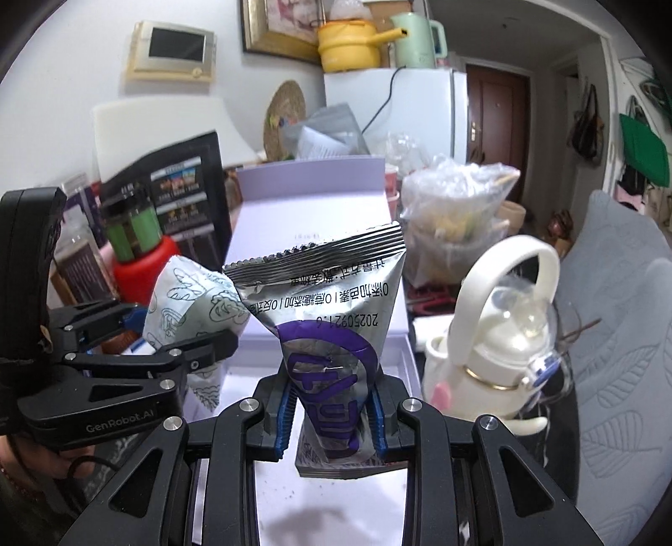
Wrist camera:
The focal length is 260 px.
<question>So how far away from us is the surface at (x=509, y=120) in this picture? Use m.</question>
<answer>about 2.251 metres</answer>
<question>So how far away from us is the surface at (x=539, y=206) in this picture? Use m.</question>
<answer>about 2.258 metres</answer>
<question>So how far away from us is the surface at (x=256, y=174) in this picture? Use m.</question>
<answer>about 0.354 metres</answer>
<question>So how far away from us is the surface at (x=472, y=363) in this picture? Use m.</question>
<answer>about 0.140 metres</answer>
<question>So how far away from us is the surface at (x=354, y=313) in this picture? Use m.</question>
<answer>about 0.080 metres</answer>
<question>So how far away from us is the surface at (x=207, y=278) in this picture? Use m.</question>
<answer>about 0.143 metres</answer>
